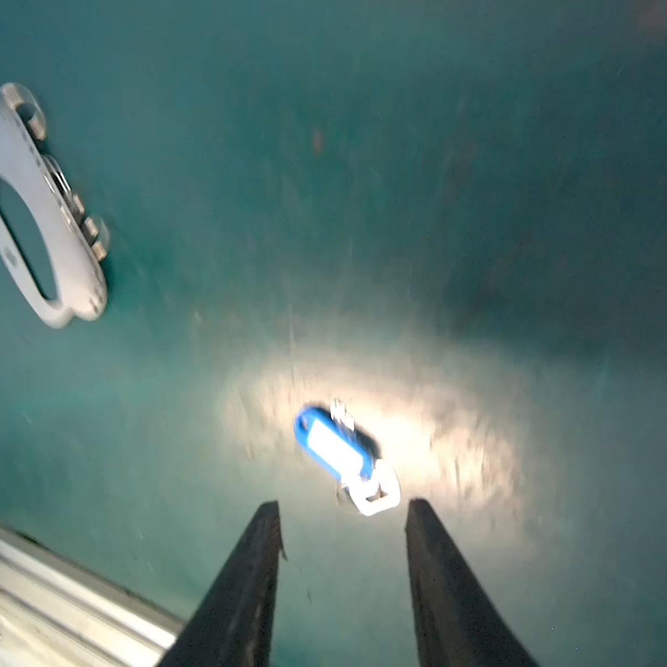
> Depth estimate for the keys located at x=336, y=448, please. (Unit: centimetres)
I'd estimate 18.8 cm.
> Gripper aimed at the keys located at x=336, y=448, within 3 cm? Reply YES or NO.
NO.
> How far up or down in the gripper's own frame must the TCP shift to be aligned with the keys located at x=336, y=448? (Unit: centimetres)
You'd move 5.7 cm down.
